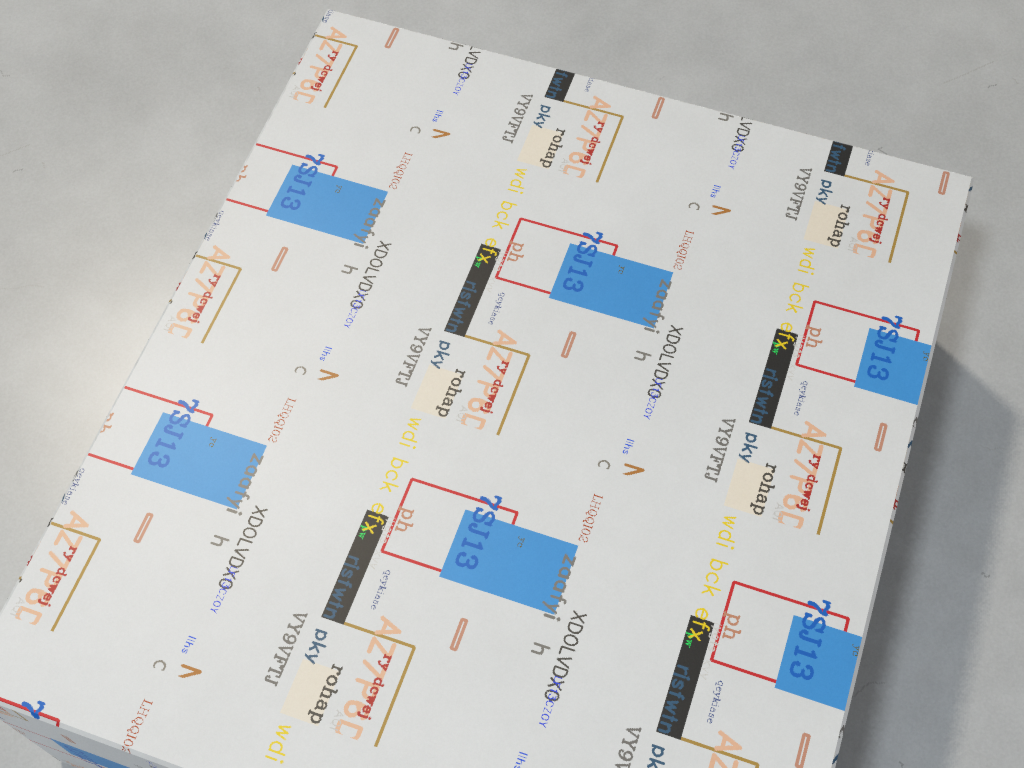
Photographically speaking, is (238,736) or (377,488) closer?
(238,736)

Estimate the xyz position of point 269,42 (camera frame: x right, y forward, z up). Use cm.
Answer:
(-7.4, 41.1, 10.4)

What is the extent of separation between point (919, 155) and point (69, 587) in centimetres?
26.0

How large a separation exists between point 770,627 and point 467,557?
6.0 cm

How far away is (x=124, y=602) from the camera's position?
264 mm

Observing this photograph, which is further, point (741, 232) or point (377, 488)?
point (741, 232)

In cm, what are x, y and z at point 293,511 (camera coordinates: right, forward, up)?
(-4.4, 27.2, -2.6)

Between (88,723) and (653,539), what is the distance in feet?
0.37

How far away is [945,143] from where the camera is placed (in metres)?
0.39

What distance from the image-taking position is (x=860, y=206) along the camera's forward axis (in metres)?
0.30

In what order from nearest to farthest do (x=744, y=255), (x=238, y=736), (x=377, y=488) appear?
(x=238, y=736) → (x=377, y=488) → (x=744, y=255)

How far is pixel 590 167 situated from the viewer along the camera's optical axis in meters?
0.31

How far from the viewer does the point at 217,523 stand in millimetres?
271

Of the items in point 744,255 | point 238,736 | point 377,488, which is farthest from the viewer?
point 744,255

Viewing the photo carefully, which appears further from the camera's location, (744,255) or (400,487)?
(744,255)

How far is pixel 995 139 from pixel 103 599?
276 millimetres

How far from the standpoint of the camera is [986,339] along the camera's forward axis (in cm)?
36.0

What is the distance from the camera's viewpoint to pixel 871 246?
0.981ft

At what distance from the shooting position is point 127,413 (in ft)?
0.93

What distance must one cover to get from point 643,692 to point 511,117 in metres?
0.14

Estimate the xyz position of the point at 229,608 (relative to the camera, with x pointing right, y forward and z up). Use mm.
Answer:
(-55, 263, -43)

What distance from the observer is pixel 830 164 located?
12.19 inches

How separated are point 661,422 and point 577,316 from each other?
3.1 centimetres
